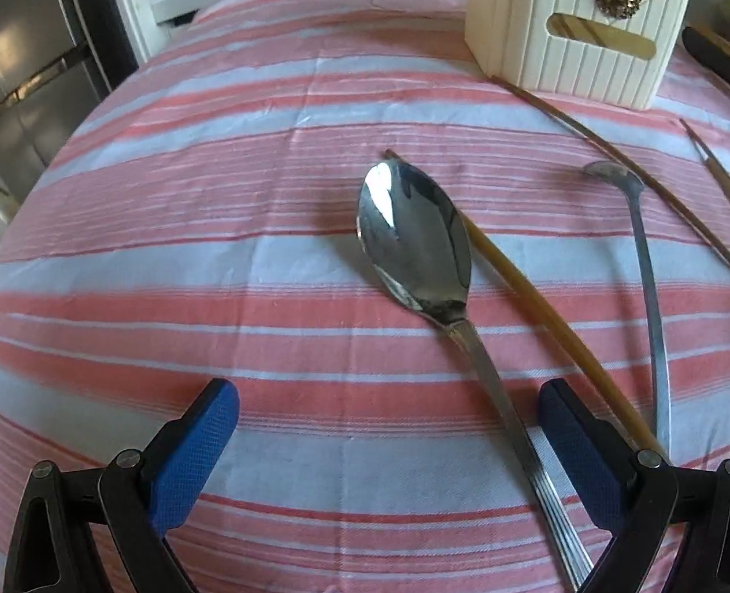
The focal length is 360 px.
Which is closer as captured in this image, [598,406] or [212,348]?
[598,406]

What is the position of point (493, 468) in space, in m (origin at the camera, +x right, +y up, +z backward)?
(0.039, -0.054, -0.097)

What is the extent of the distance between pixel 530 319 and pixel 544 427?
4.1cm

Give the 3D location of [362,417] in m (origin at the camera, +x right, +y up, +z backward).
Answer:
(-0.001, -0.039, -0.110)

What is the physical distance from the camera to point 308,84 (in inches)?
8.82

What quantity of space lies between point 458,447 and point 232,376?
0.266ft

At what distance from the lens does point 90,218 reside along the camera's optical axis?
0.178 m

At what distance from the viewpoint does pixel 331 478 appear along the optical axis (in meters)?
0.100

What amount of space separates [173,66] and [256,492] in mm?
424

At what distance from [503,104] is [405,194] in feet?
0.439

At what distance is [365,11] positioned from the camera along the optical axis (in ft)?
1.068

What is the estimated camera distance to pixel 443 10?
1.045 ft

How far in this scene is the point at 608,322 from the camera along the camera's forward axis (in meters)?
0.117

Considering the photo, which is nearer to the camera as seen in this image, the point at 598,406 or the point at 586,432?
the point at 586,432

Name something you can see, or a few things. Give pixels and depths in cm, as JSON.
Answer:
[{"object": "striped cloth", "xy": [158, 258], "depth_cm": 15.3}]

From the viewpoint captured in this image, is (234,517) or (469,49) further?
(469,49)

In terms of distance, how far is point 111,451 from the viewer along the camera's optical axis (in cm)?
10.6

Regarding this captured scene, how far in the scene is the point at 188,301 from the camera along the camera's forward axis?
138 millimetres
